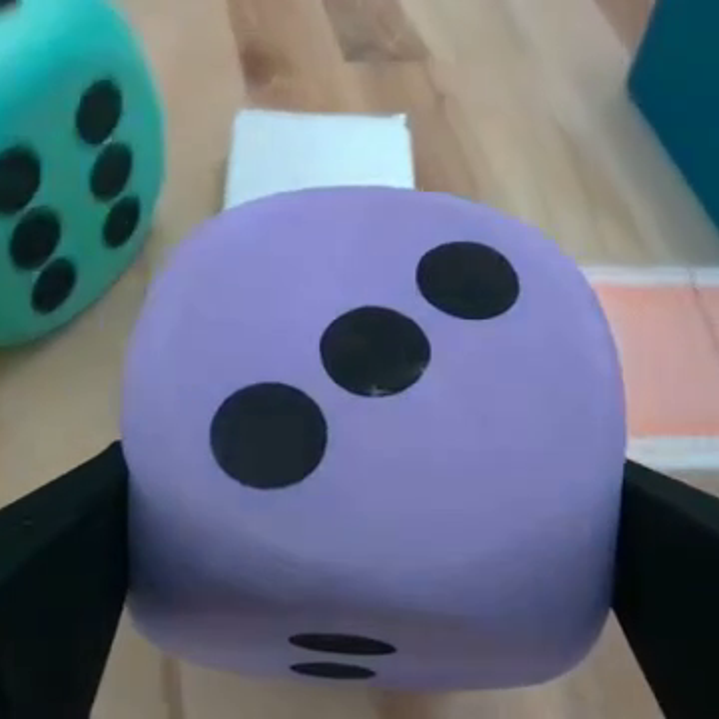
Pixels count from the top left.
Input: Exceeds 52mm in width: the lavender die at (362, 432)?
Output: yep
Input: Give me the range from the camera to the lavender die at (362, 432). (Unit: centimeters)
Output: 8.6cm
